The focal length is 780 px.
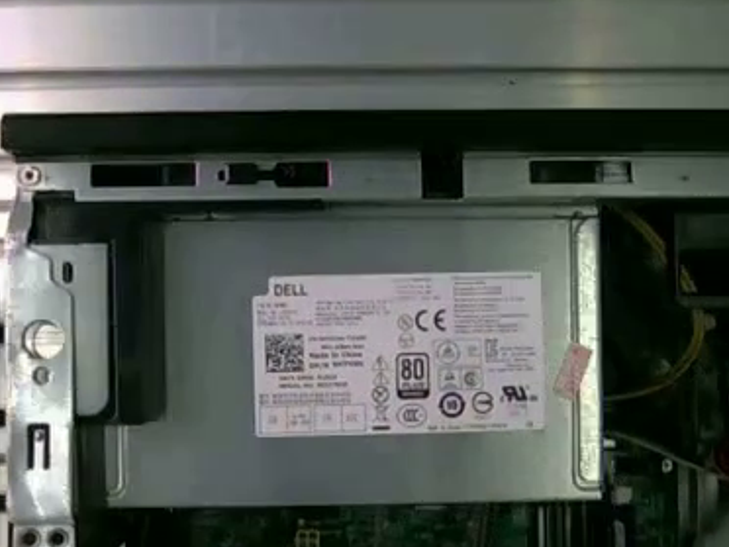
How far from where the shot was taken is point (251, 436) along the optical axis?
20.2cm

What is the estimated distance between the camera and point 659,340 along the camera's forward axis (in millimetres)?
374

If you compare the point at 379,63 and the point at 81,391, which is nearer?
the point at 81,391

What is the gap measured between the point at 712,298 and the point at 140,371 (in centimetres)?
15.6

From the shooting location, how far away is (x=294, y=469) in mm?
203

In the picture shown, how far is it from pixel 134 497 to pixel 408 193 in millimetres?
107

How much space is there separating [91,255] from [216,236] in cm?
3.3

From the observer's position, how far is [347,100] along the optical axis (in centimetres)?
37.4

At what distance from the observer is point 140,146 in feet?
0.632

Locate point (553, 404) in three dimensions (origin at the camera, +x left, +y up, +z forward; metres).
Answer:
(-0.051, -0.036, 0.211)

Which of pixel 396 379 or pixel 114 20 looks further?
pixel 114 20

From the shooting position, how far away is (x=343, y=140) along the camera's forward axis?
19.9 cm

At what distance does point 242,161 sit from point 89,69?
20.4 centimetres

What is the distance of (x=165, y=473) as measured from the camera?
19.8 centimetres

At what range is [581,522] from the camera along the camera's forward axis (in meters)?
0.345

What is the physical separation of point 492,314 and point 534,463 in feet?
0.137

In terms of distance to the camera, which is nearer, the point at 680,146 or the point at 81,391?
the point at 81,391

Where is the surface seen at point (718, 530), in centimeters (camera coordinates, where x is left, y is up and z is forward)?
(-16.7, -12.2, 37.0)

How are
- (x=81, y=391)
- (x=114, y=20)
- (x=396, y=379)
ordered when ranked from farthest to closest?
(x=114, y=20) → (x=396, y=379) → (x=81, y=391)

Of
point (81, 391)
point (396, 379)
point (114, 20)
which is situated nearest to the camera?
point (81, 391)

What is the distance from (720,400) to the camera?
14.50 inches

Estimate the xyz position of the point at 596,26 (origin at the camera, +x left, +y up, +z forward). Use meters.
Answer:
(-0.110, 0.117, 0.390)

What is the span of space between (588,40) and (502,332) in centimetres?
22.9
